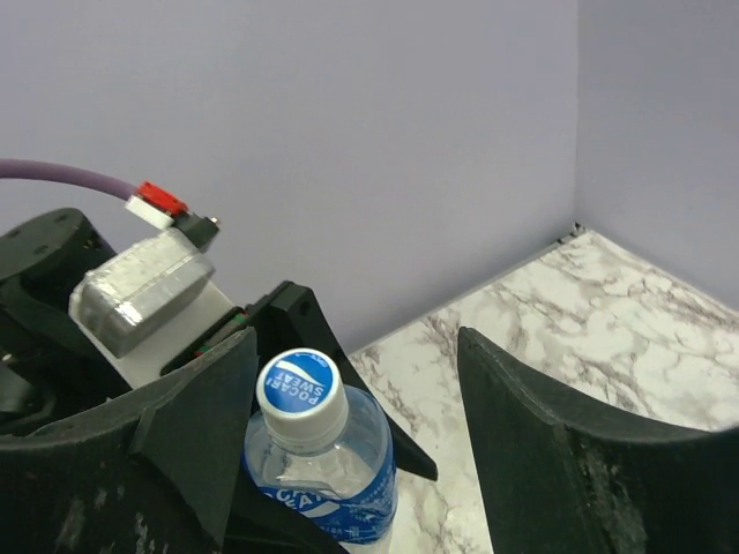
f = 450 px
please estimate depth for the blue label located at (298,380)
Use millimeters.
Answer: 160
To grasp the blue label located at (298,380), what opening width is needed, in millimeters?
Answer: 24
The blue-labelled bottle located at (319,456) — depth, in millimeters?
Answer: 175
